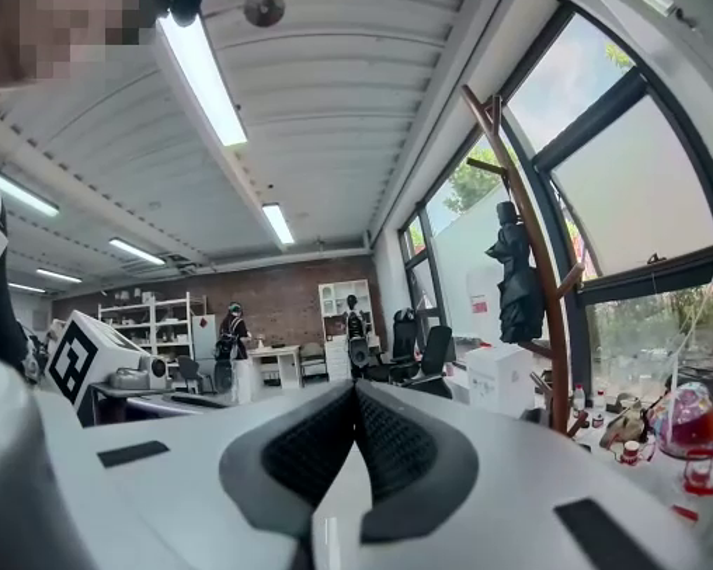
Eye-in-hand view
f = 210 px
[request] In terms of distance to the camera, which is greater: the surface at column 379, row 198 or the stand at column 553, row 316?
[reply] The surface at column 379, row 198
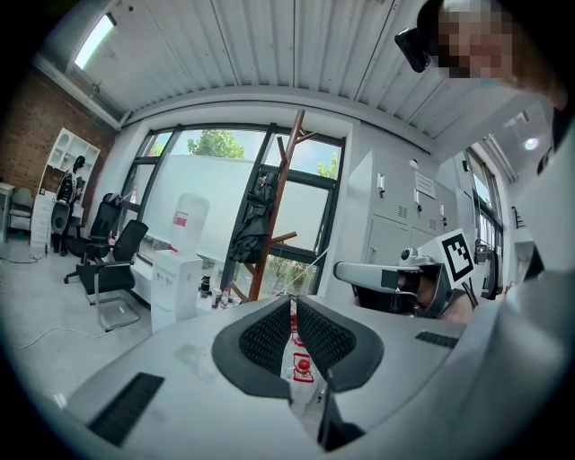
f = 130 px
[request] In terms of distance to the camera, which is greater: the surface at column 278, row 163 or the umbrella at column 252, row 225?
[reply] The surface at column 278, row 163
